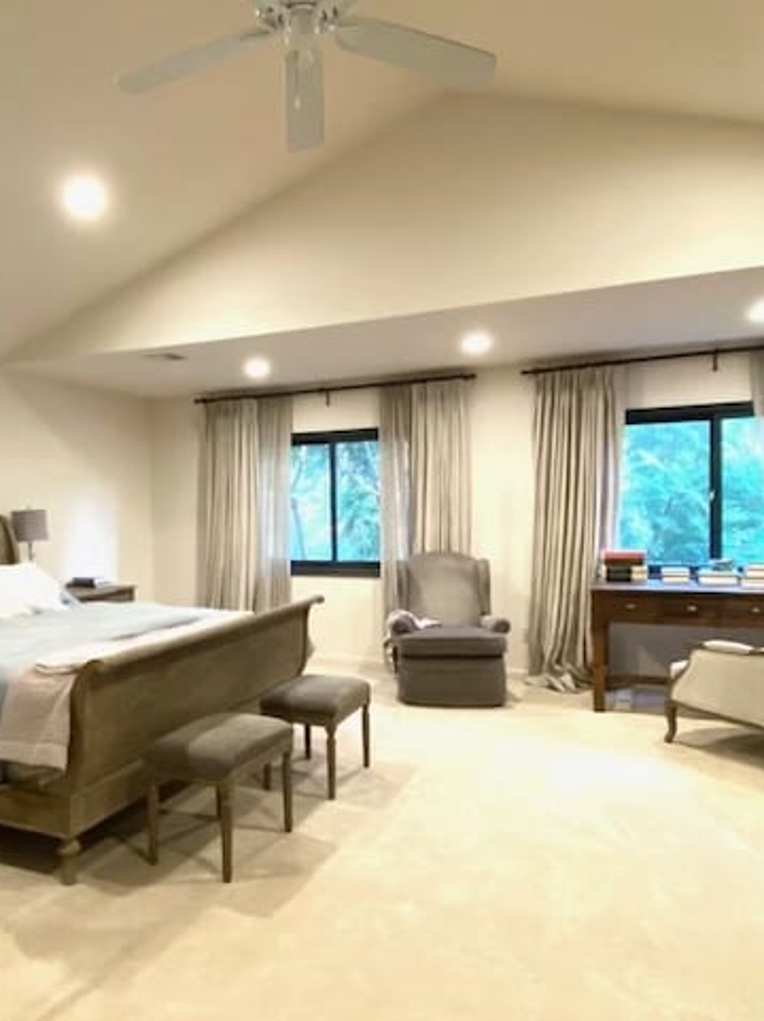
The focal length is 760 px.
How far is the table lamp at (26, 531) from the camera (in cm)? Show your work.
Endpoints: (28, 508), (28, 560)
Real span ~ 36.2 cm
Apparent span = 560 - 508 = 52 px
Distance from the camera = focal length * real span / apparent span = 760 * 36.2 / 52 = 529.1 cm
